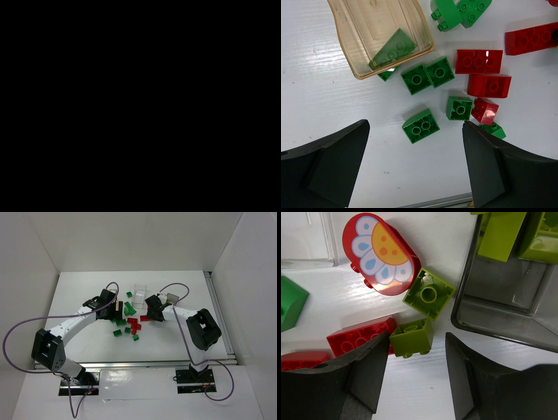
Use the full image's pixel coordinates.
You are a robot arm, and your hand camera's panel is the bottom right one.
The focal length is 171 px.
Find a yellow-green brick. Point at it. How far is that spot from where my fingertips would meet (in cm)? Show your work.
Where the fingertips would meet: pixel (416, 336), depth ≈ 14.9 cm
Yellow-green brick: pixel (411, 337), depth ≈ 13.9 cm
Ahead = object depth - fingertip depth = 13.9 - 14.9 = -1.0 cm
Right of the fingertips ≈ -0.4 cm
Down from the fingertips ≈ 0.0 cm
Straight-line distance = √(ahead² + right² + down²) = √((-1.0)² + (-0.4)² + 0.0²) = 1.1 cm
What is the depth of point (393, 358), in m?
0.180
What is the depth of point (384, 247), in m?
0.120
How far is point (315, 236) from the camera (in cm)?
15.7
